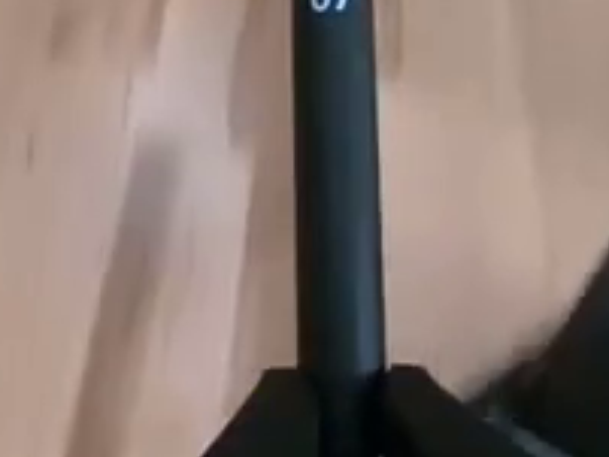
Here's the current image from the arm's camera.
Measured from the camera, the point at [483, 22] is 43 cm away.
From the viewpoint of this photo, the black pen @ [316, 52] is 11 cm away.
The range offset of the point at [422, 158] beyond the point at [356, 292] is 27 cm.
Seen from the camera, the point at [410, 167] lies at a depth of 37 cm.
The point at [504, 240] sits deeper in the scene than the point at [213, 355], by 5 cm.
